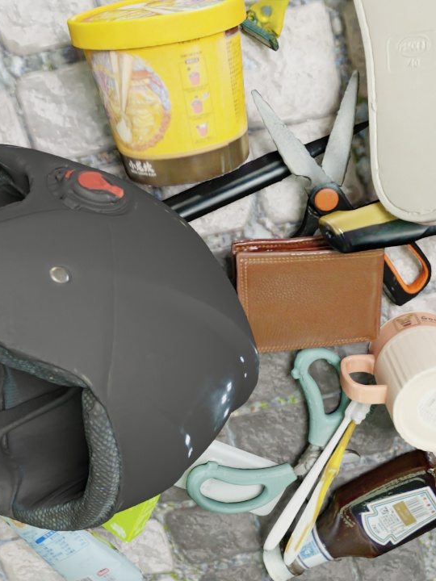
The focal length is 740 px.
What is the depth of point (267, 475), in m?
0.657
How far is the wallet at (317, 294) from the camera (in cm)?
60.3
